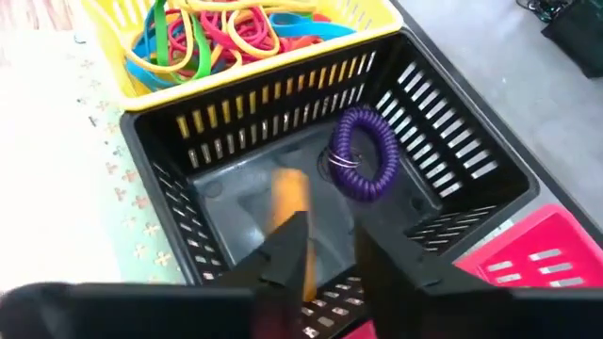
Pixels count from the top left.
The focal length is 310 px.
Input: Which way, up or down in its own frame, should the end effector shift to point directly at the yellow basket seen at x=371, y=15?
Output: up
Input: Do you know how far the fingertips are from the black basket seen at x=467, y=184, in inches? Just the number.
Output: 4.0
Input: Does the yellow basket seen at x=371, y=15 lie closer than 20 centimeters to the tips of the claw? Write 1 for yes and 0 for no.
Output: 1
